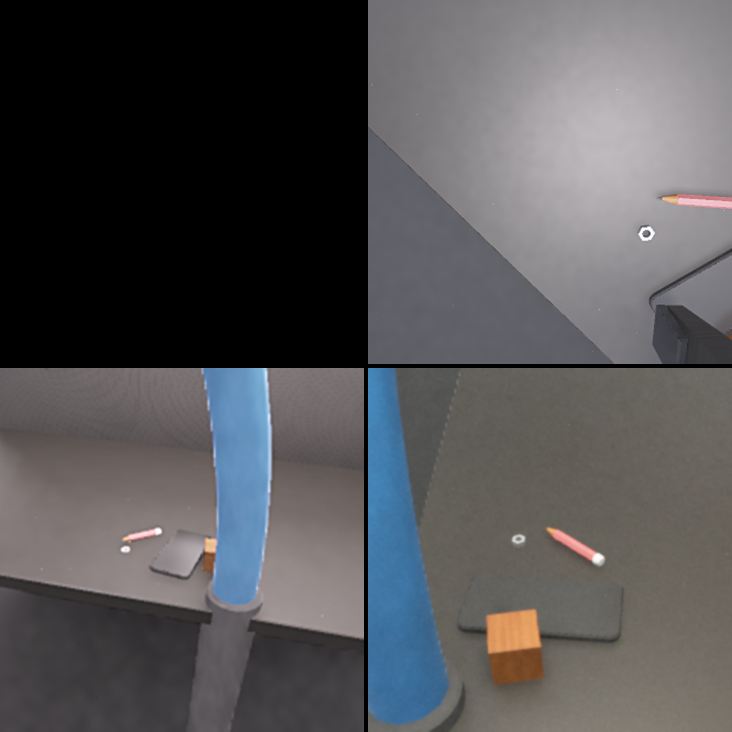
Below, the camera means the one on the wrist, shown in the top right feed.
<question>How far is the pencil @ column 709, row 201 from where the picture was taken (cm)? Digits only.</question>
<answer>40.0</answer>
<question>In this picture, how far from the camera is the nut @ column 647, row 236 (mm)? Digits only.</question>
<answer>413</answer>
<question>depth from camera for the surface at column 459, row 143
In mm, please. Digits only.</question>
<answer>386</answer>
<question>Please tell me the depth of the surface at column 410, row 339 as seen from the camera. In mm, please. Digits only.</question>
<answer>1402</answer>
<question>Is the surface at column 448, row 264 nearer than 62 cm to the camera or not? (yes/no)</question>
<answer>no</answer>
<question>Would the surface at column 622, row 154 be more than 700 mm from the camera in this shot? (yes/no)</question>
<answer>no</answer>
